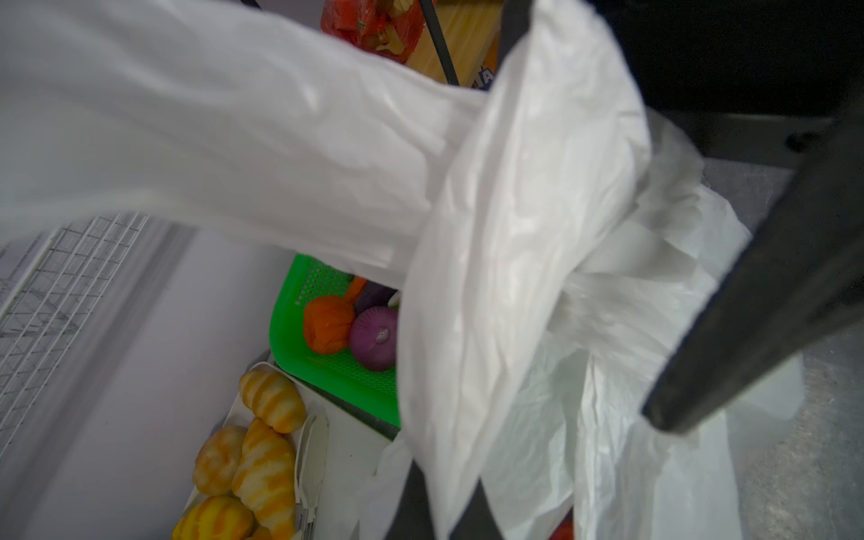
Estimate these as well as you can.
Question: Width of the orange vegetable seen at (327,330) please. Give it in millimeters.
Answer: My estimate is 60 millimeters.

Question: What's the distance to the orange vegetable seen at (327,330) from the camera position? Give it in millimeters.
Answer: Depth: 362 millimeters.

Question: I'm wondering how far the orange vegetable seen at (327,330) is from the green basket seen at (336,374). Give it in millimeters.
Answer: About 53 millimeters, straight-line.

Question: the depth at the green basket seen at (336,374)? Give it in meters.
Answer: Looks like 0.333 meters.

